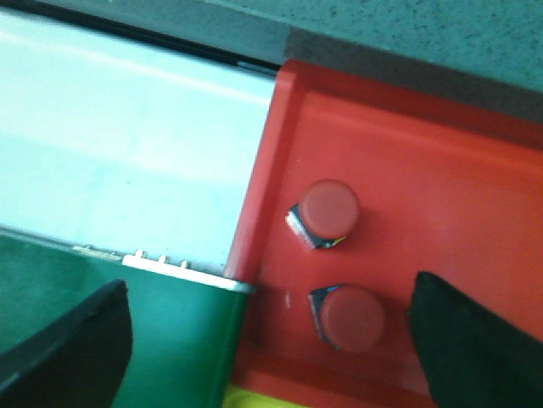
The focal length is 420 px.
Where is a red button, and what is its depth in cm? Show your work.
Position in the image: (328, 204)
Edge pixels: (299, 209), (358, 209)
Apparent size = 358 - 299 = 59 px
Actual size ≈ 3.5 cm
Depth = focal length × actual size / apparent size = 420 × 3.5 / 59 = 24.9 cm
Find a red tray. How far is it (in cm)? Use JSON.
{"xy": [450, 191], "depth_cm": 33.6}
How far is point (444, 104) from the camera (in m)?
0.31
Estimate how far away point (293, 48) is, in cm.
27.9
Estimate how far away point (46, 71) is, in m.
0.34
